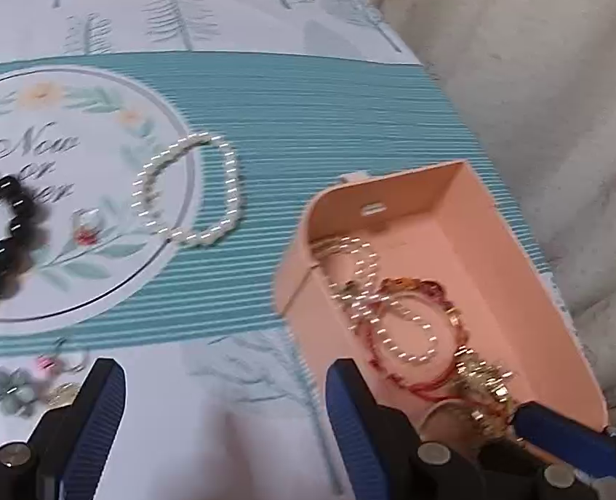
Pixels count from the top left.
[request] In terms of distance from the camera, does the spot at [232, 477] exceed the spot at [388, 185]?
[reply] no
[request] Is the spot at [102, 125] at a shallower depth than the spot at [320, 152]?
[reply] yes
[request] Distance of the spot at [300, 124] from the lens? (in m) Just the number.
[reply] 0.308
